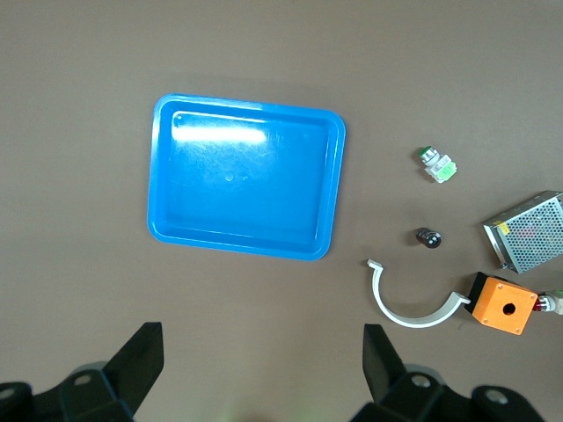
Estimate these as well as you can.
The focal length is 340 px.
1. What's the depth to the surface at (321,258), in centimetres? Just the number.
64.1
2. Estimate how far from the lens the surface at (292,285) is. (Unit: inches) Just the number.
25.6
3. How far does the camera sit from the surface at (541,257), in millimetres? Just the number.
587
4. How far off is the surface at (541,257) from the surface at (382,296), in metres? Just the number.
0.280
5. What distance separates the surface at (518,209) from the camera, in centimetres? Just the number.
59.4
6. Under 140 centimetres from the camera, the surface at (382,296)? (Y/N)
Y
